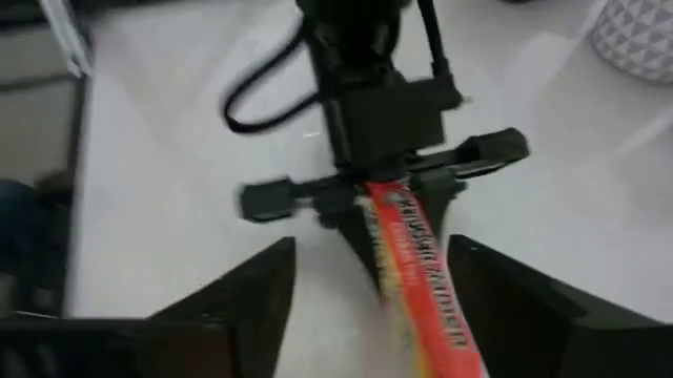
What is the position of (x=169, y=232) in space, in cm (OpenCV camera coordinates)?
(-14.4, 3.6, 28.9)

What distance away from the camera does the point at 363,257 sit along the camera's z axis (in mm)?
212

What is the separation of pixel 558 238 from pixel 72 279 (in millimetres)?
401

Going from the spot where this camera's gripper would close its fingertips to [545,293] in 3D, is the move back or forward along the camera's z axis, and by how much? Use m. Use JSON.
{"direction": "back", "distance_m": 0.042}

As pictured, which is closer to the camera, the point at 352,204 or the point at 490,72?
the point at 352,204

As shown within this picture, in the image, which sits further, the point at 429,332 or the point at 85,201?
the point at 85,201

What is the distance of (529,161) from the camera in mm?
325

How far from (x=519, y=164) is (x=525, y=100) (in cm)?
8.9

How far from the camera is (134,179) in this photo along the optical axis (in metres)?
0.32

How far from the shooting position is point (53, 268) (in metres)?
0.28

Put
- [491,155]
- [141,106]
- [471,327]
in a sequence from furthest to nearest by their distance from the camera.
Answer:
[141,106] > [491,155] > [471,327]

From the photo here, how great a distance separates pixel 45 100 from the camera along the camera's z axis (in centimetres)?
38.1

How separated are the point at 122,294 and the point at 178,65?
10.43 inches

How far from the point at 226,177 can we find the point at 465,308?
10.50 inches

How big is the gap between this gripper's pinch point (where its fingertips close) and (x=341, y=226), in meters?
0.10

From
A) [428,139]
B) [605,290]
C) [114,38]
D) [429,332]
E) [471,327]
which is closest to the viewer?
[471,327]

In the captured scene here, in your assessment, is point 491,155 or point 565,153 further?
point 565,153

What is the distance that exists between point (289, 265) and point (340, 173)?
122mm

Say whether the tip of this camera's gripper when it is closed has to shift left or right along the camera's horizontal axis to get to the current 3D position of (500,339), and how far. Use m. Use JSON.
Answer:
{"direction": "right", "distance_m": 0.027}

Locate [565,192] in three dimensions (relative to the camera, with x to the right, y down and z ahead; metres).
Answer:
(0.207, 0.002, 0.308)

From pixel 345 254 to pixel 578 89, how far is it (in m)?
0.32

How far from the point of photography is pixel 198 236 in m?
0.29

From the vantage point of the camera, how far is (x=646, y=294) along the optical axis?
0.858ft

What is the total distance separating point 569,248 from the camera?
0.28 m

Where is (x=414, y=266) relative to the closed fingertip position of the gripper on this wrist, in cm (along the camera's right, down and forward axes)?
(2.6, 1.7, 5.1)

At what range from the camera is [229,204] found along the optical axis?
303 millimetres

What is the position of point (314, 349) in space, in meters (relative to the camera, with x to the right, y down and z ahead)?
(-0.017, 0.114, 0.244)
